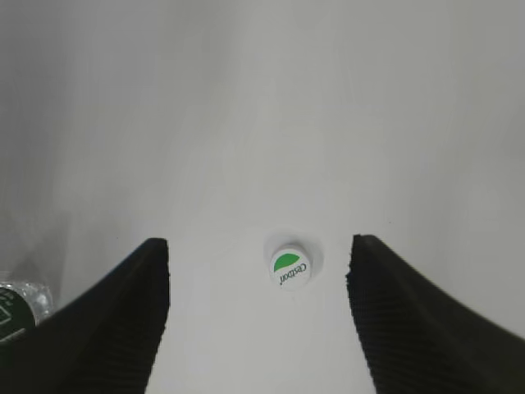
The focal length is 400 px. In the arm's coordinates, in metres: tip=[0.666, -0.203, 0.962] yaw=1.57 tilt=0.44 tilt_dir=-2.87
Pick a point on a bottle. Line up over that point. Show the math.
Bottle: at (26, 303)
Where the gripper would land: (288, 215)
Error right in the image ≈ -0.191 m
Error up in the image ≈ -0.062 m
Image right, in the arm's axes = (cos(yaw), sin(yaw)) = (cos(1.57), sin(1.57)) = (0.001, 1.000)
Image up, in the arm's axes = (-sin(yaw), cos(yaw)) = (-1.000, 0.001)
Move = error right · image right + error up · image up = -0.191 · (0.001, 1.000) + (-0.062) · (-1.000, 0.001) = (0.062, -0.191) m
Target = tip + move = (0.666, -0.203) + (0.062, -0.191) = (0.728, -0.394) m
Distance to move = √(0.062² + (-0.191)²) = 0.201 m
Lined up before the move (within 0.02 m)? 0.201 ≥ 0.02, so no
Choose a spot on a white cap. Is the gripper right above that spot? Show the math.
White cap: at (290, 266)
Where the gripper would land: (288, 215)
Error right in the image ≈ 0.002 m
Error up in the image ≈ -0.036 m
Image right, in the arm's axes = (cos(yaw), sin(yaw)) = (cos(1.57), sin(1.57)) = (0.001, 1.000)
Image up, in the arm's axes = (-sin(yaw), cos(yaw)) = (-1.000, 0.001)
Move = error right · image right + error up · image up = 0.002 · (0.001, 1.000) + (-0.036) · (-1.000, 0.001) = (0.036, 0.002) m
Target = tip + move = (0.666, -0.203) + (0.036, 0.002) = (0.702, -0.201) m
Distance to move = √(0.036² + 0.002²) = 0.036 m
Lined up (within 0.02 m)? 0.036 ≥ 0.02, so no
